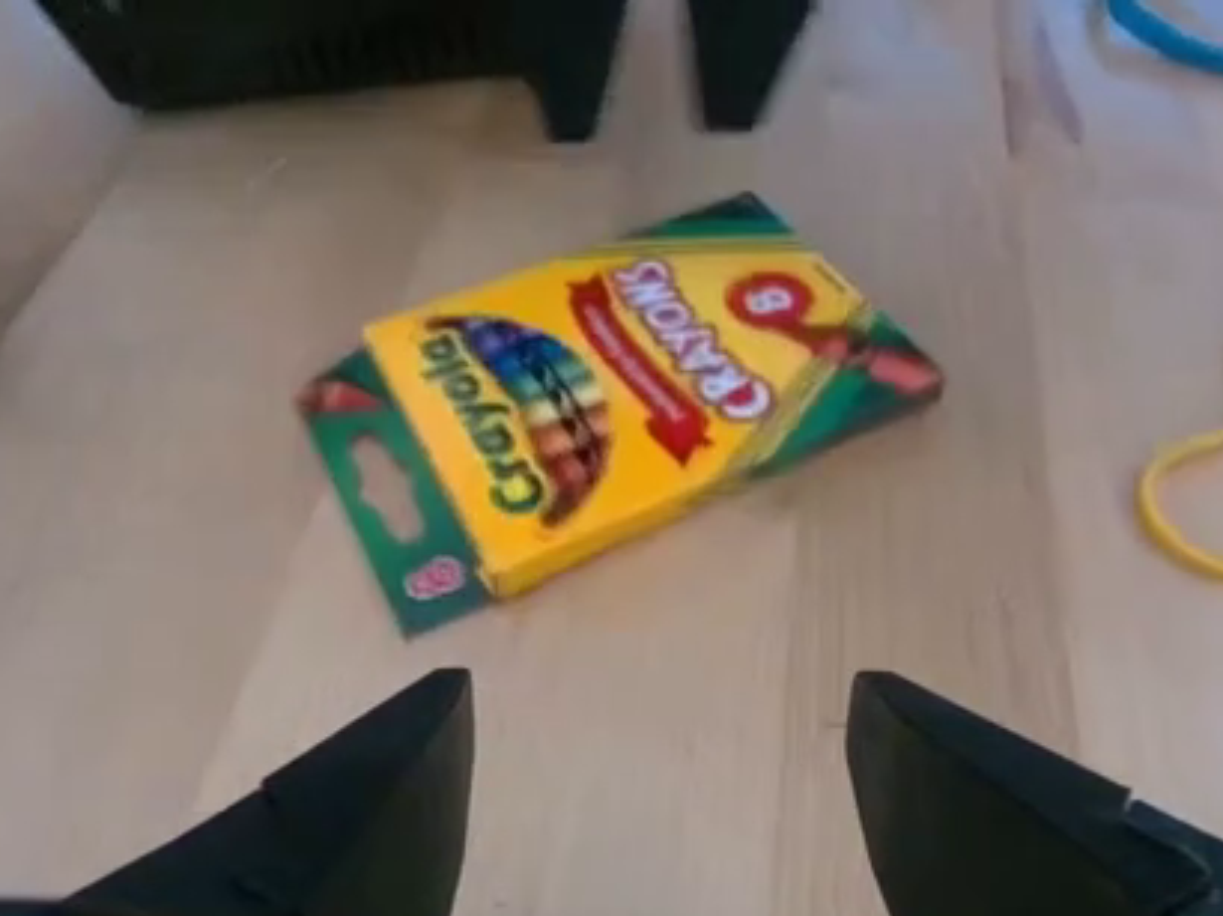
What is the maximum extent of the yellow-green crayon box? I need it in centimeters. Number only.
11.5
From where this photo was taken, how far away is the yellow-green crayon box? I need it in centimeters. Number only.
19.3
